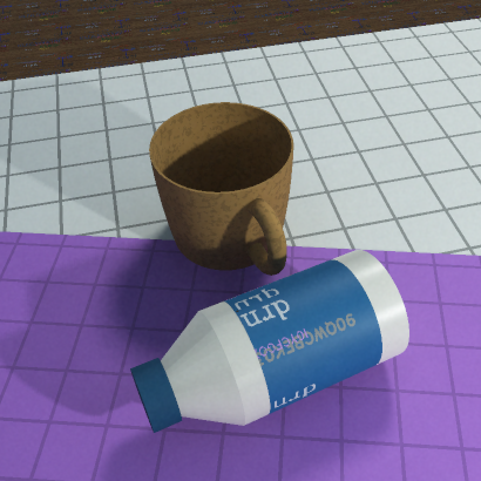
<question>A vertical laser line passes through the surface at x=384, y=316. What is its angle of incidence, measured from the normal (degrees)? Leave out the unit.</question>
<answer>45</answer>
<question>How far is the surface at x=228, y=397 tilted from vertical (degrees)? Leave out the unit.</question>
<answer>25</answer>
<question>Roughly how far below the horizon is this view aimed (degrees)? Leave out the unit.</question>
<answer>48</answer>
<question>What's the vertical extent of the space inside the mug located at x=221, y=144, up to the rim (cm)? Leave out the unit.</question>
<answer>6.4</answer>
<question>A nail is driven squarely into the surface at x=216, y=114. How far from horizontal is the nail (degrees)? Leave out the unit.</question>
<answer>1</answer>
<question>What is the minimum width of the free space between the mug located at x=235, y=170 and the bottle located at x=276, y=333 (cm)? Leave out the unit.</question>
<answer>1.0</answer>
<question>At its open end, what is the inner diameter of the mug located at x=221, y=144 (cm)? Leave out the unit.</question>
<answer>7.5</answer>
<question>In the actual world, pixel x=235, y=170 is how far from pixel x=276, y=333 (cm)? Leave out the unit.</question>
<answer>15.4</answer>
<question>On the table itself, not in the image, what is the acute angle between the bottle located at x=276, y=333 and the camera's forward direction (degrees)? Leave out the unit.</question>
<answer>68</answer>
